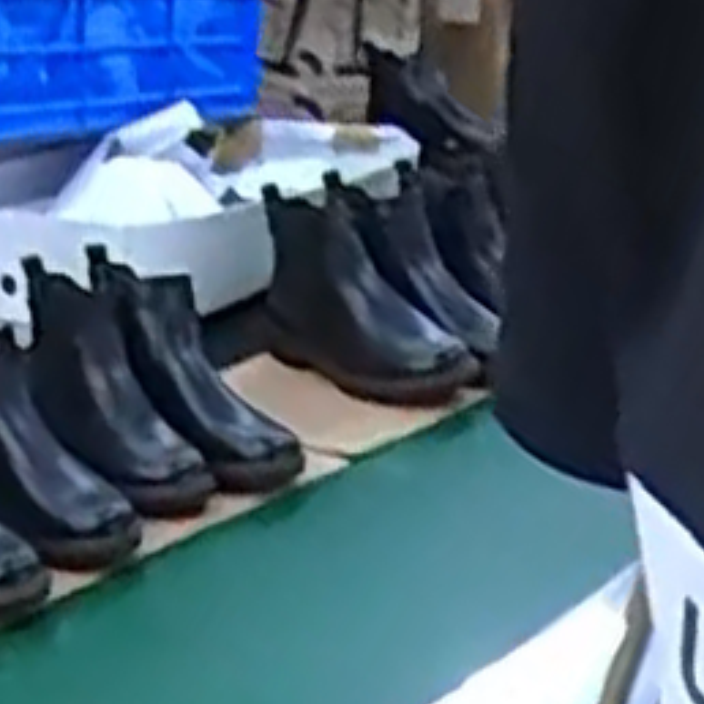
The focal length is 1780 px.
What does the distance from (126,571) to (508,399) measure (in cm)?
90.7

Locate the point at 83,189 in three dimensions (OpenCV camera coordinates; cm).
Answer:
(-27.2, -16.3, 181.0)

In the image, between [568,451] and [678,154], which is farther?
[568,451]

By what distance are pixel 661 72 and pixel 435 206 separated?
136.9 cm

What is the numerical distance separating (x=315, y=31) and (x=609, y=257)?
199.3 cm

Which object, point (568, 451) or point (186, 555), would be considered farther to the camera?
point (186, 555)

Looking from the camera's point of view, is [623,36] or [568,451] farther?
[568,451]

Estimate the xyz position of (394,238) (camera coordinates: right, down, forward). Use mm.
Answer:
(38, -102, 1642)

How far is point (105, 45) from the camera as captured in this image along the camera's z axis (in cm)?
183.1

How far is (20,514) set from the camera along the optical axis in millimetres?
1263

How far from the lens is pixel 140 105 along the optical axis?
1.910m

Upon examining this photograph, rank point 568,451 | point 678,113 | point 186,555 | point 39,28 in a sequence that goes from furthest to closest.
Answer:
1. point 39,28
2. point 186,555
3. point 568,451
4. point 678,113

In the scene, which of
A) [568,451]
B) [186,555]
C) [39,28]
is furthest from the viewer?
[39,28]

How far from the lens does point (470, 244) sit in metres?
1.676

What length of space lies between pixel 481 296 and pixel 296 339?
0.196m

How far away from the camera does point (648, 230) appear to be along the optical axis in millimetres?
328

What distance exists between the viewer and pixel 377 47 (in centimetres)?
233.8

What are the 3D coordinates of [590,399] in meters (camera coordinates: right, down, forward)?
(0.049, 0.010, 0.370)

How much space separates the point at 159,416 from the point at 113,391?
54 mm

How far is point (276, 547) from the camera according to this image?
4.419 feet

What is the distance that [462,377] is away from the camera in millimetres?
1618

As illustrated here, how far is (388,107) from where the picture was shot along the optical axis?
2.171 m

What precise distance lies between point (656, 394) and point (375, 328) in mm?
1255
